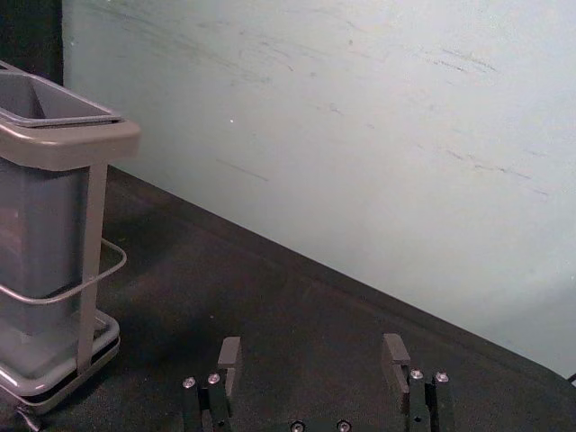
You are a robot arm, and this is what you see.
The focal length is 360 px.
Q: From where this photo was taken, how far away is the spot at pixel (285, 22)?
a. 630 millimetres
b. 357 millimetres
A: a.
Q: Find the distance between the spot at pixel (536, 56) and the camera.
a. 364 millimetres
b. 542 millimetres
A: b.
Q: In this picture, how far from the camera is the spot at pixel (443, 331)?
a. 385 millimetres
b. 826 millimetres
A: a.
